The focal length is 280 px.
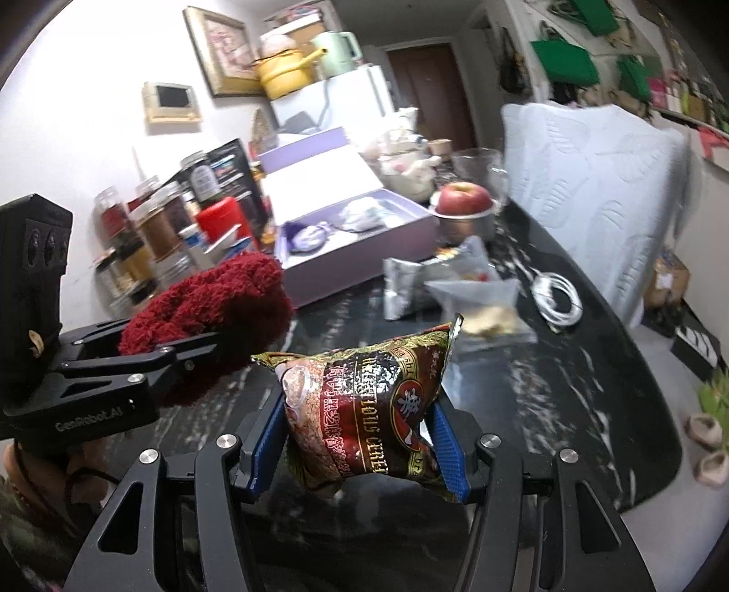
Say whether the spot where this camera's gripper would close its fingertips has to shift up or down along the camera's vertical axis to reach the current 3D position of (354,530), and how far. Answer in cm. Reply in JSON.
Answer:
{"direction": "down", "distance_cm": 10.6}

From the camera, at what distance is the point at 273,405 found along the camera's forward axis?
9.4cm

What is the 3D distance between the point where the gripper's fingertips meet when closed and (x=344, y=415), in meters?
0.042

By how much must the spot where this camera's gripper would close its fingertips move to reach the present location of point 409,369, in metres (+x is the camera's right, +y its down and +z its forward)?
(0.017, -0.016, -0.033)

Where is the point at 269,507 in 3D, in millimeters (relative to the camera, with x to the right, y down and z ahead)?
(-67, 148, 165)

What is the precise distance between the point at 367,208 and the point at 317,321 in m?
0.234

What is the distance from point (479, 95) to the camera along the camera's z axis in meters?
2.509

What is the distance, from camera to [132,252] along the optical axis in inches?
16.35

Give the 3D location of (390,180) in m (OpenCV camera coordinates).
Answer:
(0.064, -0.266, 0.527)

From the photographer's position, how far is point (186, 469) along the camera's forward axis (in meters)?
0.062

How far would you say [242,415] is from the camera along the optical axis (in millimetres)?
247

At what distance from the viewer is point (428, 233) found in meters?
0.355

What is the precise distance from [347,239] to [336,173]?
0.619ft

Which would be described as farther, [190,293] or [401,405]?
[190,293]

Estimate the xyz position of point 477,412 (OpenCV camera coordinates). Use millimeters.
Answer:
(87, 75, 184)

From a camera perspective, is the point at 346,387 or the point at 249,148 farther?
the point at 249,148

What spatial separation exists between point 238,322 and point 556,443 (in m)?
0.214

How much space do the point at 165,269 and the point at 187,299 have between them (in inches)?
13.84

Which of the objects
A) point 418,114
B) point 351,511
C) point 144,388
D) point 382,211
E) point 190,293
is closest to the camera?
point 144,388

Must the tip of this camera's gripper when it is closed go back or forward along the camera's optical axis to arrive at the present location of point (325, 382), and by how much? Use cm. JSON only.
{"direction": "back", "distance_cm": 3.3}

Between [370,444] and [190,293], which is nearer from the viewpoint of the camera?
[370,444]

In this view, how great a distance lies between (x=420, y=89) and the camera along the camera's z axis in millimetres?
2851

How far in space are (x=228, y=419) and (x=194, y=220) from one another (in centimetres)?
37.8

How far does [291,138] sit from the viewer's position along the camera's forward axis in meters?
0.685

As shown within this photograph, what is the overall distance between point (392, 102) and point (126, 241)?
1.114 m

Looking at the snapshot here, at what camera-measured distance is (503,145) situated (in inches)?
101.93

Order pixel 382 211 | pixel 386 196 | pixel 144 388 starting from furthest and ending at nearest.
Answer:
pixel 386 196, pixel 382 211, pixel 144 388
